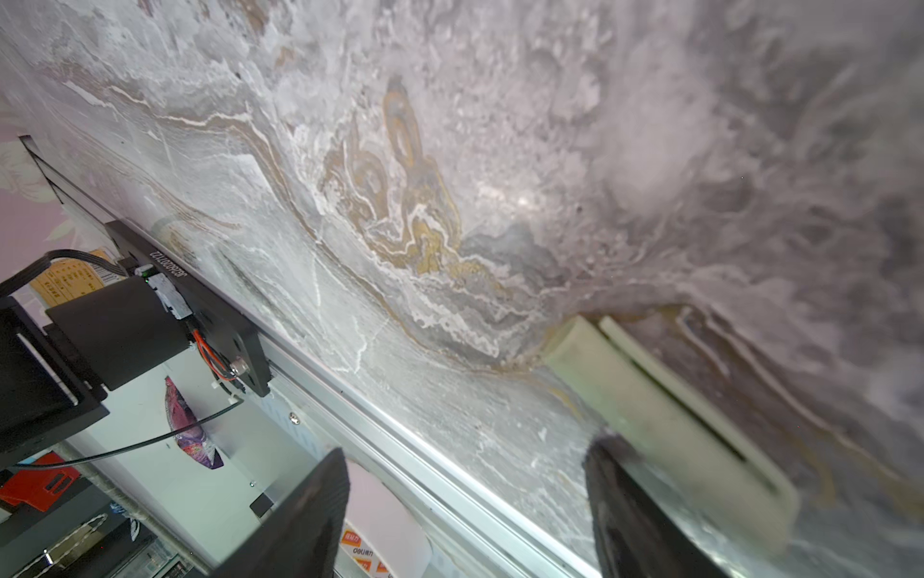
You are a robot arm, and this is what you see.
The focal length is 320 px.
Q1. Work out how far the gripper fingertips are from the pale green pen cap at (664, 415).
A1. Roughly 5.5 cm.

